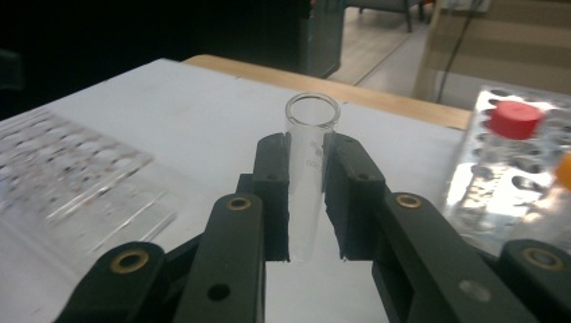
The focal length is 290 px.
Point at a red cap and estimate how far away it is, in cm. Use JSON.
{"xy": [516, 117], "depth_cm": 13.7}
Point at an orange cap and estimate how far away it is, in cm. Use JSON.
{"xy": [563, 167], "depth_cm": 12.2}
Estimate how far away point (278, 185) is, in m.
0.079
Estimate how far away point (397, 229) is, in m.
0.065
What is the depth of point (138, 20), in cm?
105.2
